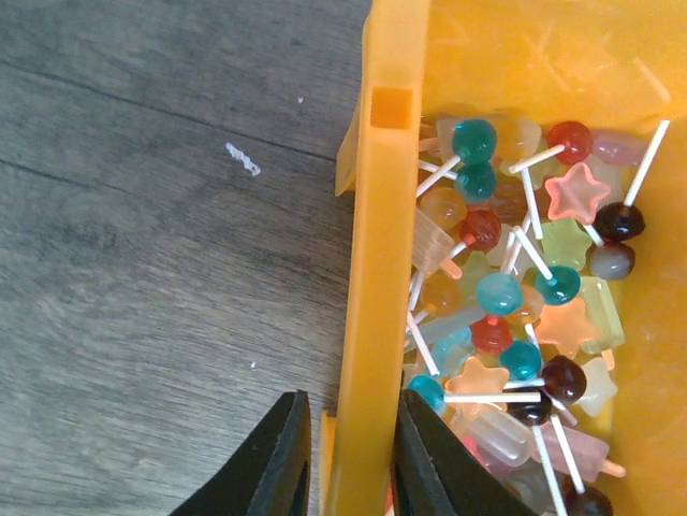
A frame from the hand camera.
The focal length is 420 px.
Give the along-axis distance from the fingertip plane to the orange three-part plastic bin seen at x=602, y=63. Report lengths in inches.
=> Something like 2.1 in.
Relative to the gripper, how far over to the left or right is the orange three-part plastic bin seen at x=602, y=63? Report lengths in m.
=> 0.068 m right.
